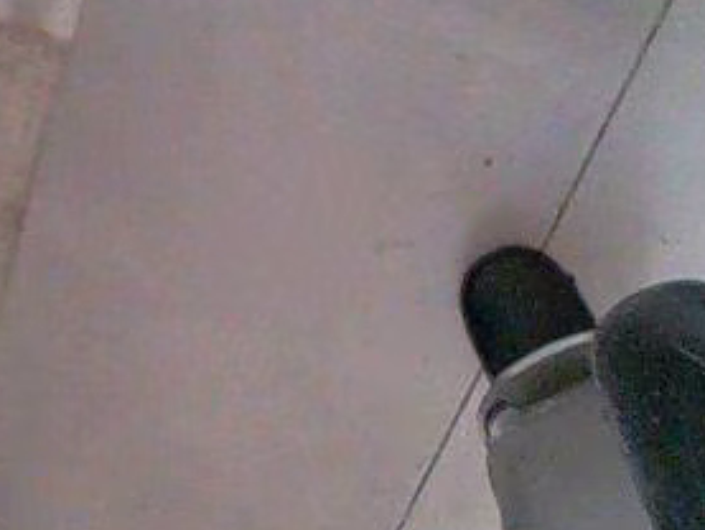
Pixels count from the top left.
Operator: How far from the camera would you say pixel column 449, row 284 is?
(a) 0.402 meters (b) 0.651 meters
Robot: b
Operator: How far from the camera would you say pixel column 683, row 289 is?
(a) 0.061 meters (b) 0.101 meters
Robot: b
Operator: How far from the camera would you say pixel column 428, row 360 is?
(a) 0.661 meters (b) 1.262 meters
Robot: a
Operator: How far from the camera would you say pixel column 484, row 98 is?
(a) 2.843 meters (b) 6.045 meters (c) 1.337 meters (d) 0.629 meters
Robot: d
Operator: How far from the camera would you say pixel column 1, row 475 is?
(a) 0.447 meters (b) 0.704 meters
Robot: b
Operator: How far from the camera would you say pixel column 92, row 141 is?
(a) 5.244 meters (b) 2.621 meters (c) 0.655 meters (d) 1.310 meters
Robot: c
